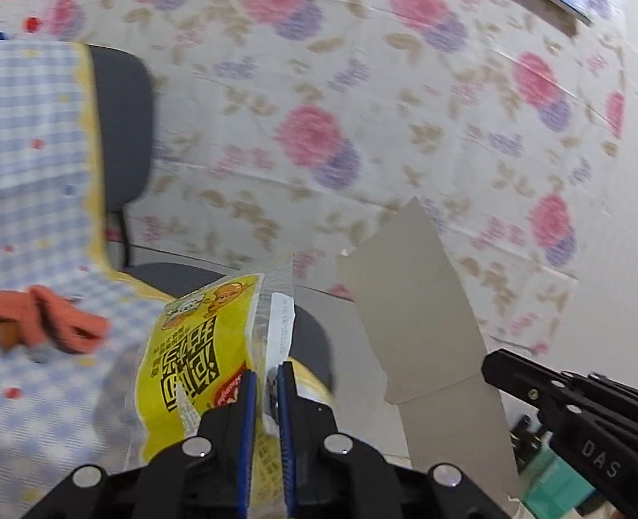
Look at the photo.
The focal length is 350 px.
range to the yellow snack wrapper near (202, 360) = 13 cm
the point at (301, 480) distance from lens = 7 cm
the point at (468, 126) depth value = 56 cm
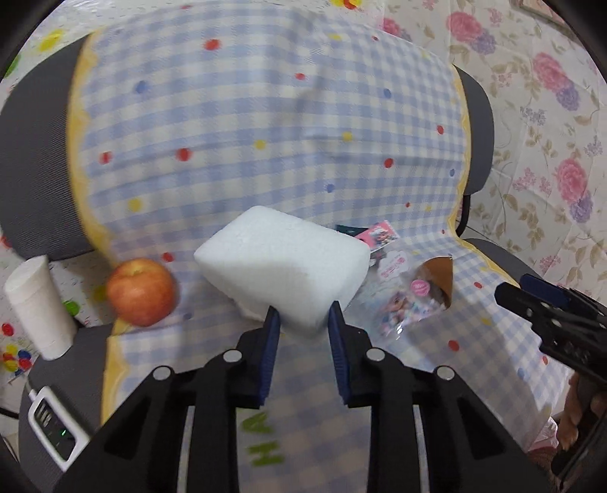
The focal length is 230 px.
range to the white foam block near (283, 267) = 13 cm
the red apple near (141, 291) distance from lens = 19 cm
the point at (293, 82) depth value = 19 cm
